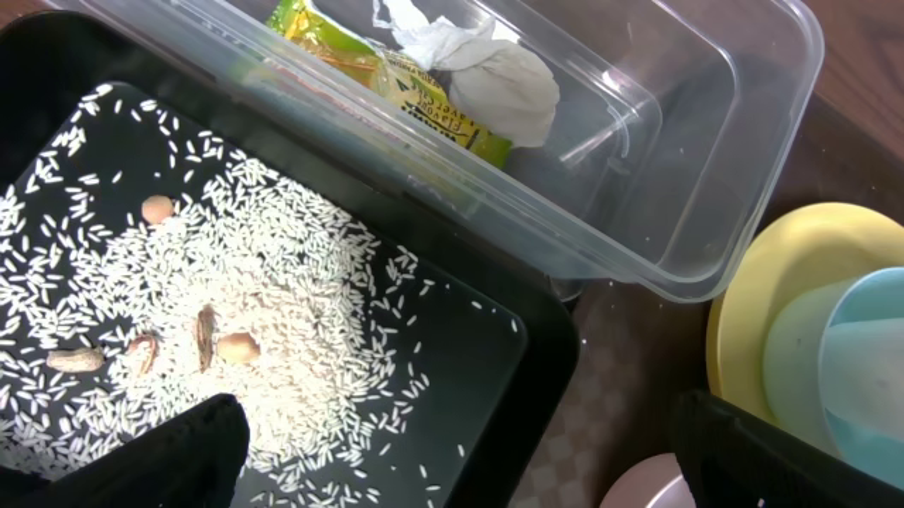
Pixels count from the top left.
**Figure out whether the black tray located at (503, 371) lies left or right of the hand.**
For the black tray, it's right.

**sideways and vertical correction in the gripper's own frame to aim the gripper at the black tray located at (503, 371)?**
It's 26 mm to the right and 88 mm down.

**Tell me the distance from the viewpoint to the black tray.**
About 240 mm from the camera.

